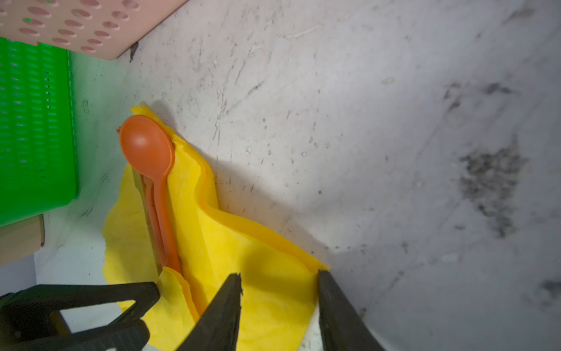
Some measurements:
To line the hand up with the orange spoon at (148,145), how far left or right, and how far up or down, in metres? left: 0.092 meters; up: 0.038 meters
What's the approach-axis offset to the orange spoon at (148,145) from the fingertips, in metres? about 0.075 meters
